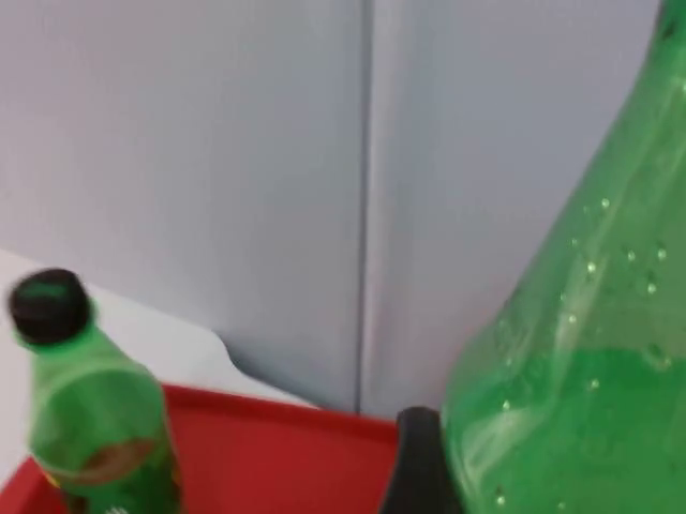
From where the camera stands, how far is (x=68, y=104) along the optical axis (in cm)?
46.5

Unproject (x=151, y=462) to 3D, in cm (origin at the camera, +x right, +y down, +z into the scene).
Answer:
(-8.6, 8.5, 29.9)

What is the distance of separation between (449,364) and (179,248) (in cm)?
22.7

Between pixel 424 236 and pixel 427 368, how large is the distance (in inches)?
4.74

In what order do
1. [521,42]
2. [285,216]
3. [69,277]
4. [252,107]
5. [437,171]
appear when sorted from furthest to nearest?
[285,216] → [252,107] → [437,171] → [521,42] → [69,277]

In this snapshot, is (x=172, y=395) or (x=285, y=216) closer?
(x=285, y=216)

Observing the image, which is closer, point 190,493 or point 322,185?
point 322,185

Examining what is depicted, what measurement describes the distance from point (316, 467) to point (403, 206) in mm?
203

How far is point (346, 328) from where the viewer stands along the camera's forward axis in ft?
1.586

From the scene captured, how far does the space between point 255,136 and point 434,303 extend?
156mm

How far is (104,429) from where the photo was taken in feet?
0.919

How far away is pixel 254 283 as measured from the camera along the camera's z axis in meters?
0.499

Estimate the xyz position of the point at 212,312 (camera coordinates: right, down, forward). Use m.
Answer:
(-0.108, 0.031, 0.548)

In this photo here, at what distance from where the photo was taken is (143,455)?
0.963 feet

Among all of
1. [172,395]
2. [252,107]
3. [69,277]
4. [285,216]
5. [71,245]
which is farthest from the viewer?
[71,245]

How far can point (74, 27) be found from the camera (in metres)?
0.415

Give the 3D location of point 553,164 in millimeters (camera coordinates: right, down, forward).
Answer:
(105, -55, 326)

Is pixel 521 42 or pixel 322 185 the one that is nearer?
pixel 521 42

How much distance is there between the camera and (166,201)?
485 mm

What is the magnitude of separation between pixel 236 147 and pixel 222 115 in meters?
0.022

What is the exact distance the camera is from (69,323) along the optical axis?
24.8 centimetres

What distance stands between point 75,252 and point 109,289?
4.4 centimetres

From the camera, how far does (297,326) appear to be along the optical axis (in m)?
0.508
